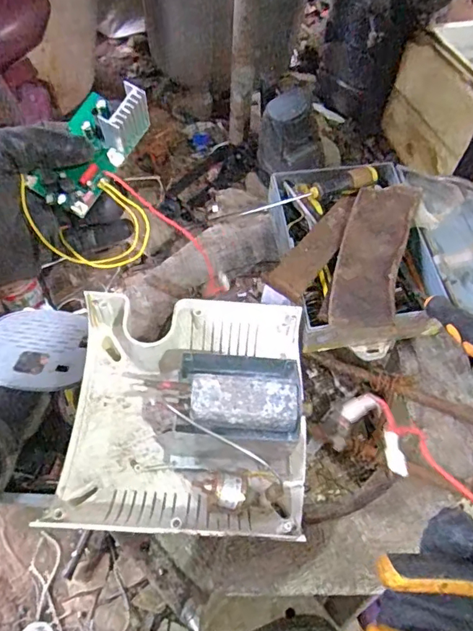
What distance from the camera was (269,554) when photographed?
1.392 ft

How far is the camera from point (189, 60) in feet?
4.12

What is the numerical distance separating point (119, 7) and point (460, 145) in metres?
0.99

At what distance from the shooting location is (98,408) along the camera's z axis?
480 mm

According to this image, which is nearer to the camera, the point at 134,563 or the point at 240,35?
the point at 134,563

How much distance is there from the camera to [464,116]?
92.5 centimetres

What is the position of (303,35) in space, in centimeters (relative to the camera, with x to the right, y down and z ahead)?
(19.5, -81.5, 140.5)

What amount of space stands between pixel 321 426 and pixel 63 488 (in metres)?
0.51

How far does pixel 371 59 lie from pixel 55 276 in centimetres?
84.6

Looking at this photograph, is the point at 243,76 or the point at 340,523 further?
the point at 243,76

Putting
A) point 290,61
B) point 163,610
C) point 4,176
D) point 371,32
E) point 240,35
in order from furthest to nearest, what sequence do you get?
1. point 290,61
2. point 371,32
3. point 240,35
4. point 163,610
5. point 4,176

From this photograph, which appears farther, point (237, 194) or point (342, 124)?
point (342, 124)

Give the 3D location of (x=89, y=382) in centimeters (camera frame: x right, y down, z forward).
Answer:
(-14.9, 6.8, 49.1)

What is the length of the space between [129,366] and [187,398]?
113 mm

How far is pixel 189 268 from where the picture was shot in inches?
22.28

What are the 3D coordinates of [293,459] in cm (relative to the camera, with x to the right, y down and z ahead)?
(5.5, 13.8, 46.3)

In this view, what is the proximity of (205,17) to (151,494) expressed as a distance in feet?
3.90

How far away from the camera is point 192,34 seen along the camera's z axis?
124.3cm

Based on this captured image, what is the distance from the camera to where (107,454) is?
45.7 centimetres

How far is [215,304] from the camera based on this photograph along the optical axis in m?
0.47

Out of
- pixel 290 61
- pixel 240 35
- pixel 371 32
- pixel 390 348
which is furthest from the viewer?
pixel 290 61

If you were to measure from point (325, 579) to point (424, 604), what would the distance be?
0.682 ft

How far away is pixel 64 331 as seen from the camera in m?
0.76
